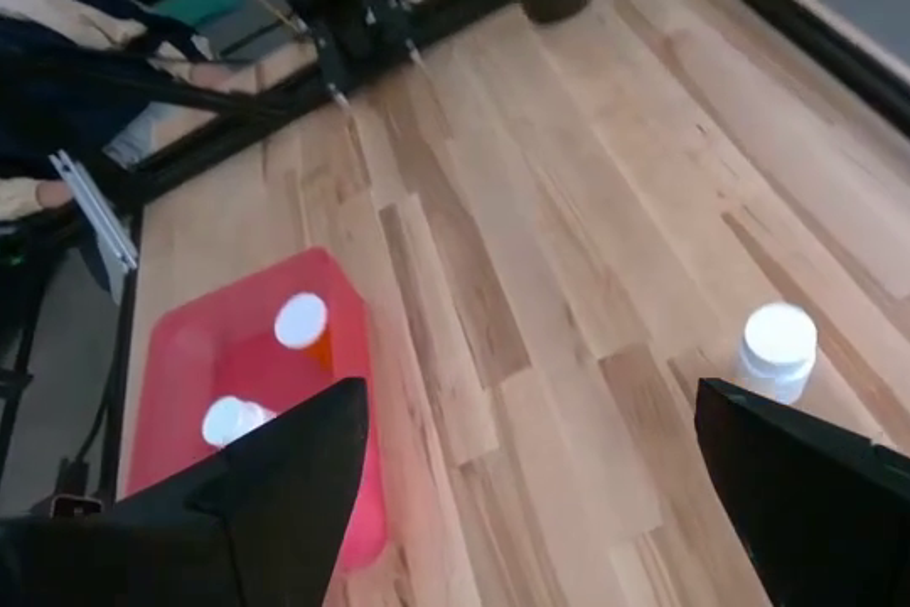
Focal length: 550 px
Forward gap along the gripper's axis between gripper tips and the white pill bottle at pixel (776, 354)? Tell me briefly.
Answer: 167mm forward.
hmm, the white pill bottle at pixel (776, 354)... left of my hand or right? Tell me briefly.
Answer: I'd say right.
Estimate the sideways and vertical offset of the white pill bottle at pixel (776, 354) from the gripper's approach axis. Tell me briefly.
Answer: Move the gripper 143mm right and 72mm down.
